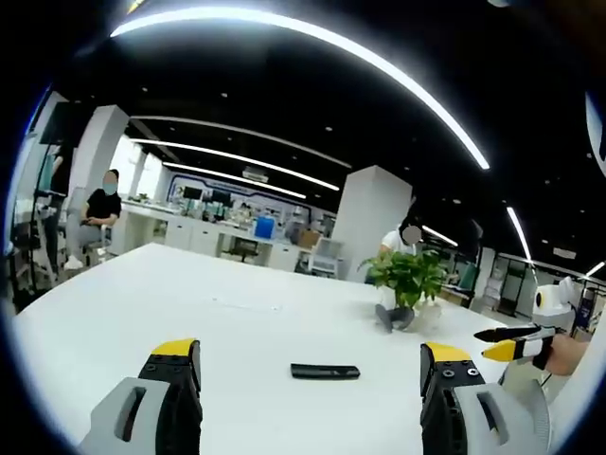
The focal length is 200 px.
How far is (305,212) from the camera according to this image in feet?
15.882

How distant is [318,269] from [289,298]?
2221mm

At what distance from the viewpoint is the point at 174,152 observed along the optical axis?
3.716 meters

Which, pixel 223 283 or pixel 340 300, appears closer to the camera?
pixel 223 283

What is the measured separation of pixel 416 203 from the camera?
3.524m

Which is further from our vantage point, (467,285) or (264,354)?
(467,285)

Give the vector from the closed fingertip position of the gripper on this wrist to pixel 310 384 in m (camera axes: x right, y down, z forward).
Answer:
(-0.003, 0.214, 0.188)

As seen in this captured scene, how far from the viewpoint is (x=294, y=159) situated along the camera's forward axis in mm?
4104

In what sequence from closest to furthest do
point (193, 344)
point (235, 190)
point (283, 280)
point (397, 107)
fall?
1. point (193, 344)
2. point (283, 280)
3. point (397, 107)
4. point (235, 190)

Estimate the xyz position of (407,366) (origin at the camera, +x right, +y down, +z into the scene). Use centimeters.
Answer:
(24.9, 32.2, 41.6)

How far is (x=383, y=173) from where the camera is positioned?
10.280ft

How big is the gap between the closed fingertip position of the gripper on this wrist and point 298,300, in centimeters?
67.4

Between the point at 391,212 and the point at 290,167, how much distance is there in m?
2.616

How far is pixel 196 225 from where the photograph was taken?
2.284 metres

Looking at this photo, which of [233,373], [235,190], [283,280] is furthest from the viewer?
[235,190]

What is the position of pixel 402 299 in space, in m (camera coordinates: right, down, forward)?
(0.356, 0.218, 0.722)

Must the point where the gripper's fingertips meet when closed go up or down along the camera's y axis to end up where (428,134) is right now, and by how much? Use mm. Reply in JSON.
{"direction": "up", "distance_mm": 1472}

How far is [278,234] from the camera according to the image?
11.492 ft

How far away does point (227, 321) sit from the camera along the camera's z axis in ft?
1.501

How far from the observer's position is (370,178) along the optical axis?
10.350ft

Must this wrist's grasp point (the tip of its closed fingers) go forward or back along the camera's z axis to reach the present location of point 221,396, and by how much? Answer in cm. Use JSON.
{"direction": "forward", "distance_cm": 9.4}

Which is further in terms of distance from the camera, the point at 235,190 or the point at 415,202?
the point at 235,190

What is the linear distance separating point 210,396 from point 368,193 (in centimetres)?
326.3

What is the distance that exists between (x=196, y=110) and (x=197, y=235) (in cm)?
211.0

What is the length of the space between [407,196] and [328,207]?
2.148 m

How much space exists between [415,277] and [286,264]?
2246 mm

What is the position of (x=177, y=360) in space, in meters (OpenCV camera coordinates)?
(-0.066, 0.057, 0.069)
